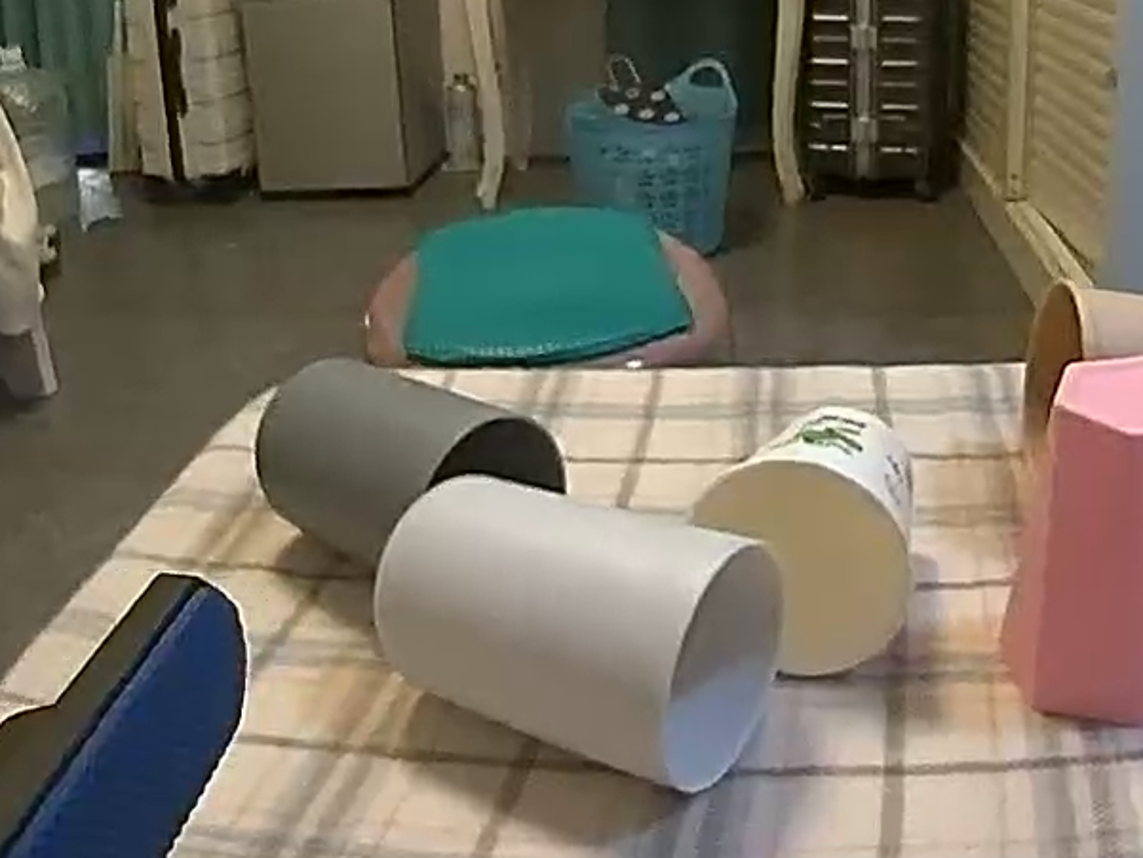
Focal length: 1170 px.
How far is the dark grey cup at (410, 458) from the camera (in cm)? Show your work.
Physical size ≈ 6.4 cm
Edges: (373, 566), (436, 386)
Size in the image = √((436 − 373)² + (566 − 386)²) = 191 px
Depth = focal length × physical size ÷ size in the image = 1170 × 6.4 ÷ 191 = 39.2 cm
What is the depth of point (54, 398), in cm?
172.3
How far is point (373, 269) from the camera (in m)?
2.333
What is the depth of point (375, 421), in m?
0.382
